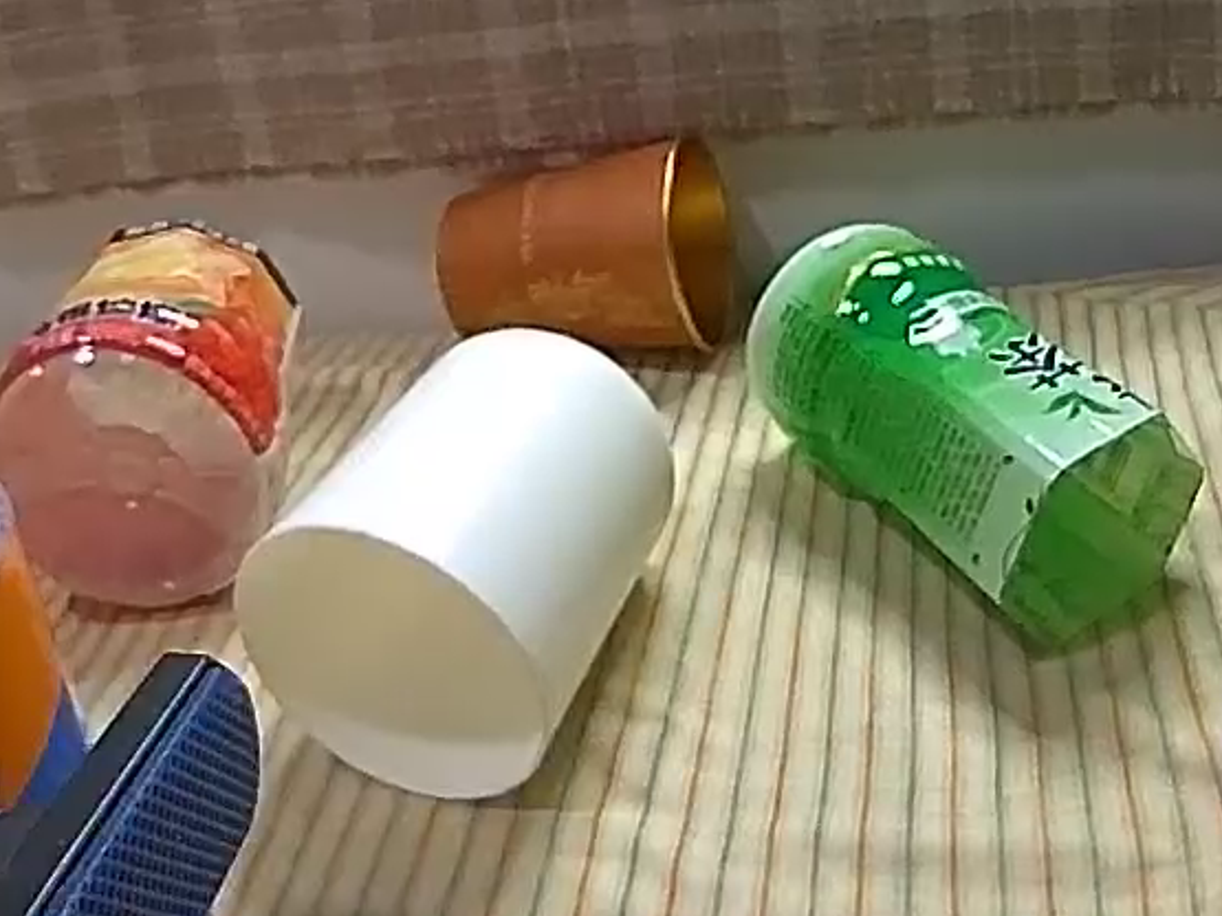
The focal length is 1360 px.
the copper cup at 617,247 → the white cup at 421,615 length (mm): 174
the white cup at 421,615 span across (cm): 7
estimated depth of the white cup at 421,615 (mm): 252
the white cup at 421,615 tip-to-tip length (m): 0.11
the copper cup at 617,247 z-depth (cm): 41
